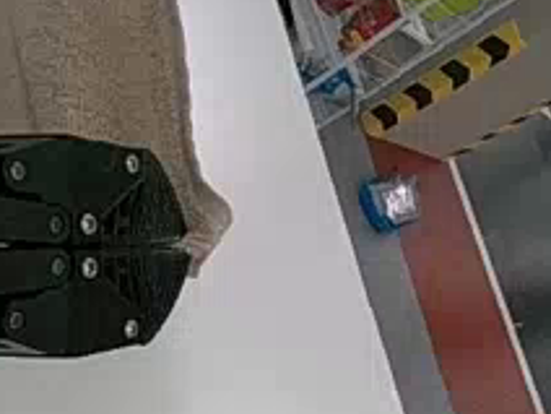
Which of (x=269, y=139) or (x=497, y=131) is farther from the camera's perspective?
(x=497, y=131)

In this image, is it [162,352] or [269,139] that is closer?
[162,352]

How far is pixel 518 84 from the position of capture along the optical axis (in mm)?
2469

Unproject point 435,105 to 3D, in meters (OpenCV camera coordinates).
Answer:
(0.718, -0.458, 2.486)

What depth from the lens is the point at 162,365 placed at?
0.44 meters

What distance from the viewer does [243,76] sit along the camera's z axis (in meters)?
0.67

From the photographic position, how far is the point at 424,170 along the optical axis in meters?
2.92

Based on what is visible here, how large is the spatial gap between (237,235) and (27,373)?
0.749 ft

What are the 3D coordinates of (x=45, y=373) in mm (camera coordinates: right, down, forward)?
(-143, 106, 381)

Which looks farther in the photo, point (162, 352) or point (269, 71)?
point (269, 71)

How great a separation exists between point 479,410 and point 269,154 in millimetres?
2072

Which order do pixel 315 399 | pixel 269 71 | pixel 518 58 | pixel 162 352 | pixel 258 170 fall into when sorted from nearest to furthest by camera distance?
1. pixel 162 352
2. pixel 315 399
3. pixel 258 170
4. pixel 269 71
5. pixel 518 58

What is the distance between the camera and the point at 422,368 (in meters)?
2.12

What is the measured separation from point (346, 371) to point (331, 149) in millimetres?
1802

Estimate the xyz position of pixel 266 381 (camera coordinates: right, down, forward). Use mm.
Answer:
(-7, 154, 498)

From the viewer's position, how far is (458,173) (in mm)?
3261

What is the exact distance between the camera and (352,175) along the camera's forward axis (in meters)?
2.36

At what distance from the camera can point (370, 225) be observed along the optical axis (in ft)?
7.53

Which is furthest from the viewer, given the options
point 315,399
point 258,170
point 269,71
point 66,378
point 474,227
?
point 474,227

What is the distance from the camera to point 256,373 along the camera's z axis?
49.5cm

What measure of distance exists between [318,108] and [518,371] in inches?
67.86

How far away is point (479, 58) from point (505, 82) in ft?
0.87

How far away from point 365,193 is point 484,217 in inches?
52.55
